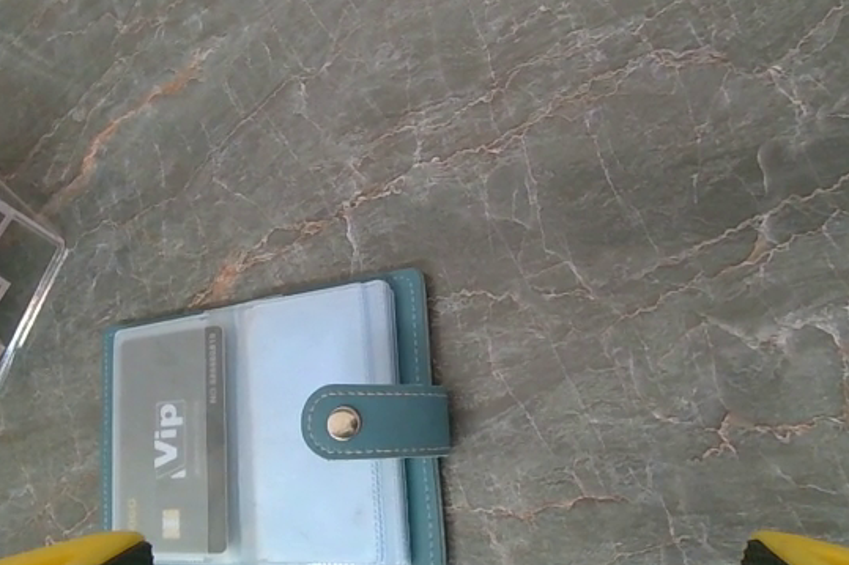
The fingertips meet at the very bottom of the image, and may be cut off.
In this wrist-cam shot, is the dark card on the left or the right side of the fingers? left
Quick check: fingertips to the open card holder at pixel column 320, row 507, along the approach axis, how far? about 4 inches
How much approach distance remains between the fingertips and the dark card? about 5 inches
Should the TCP slide left or right to align with the open card holder? left
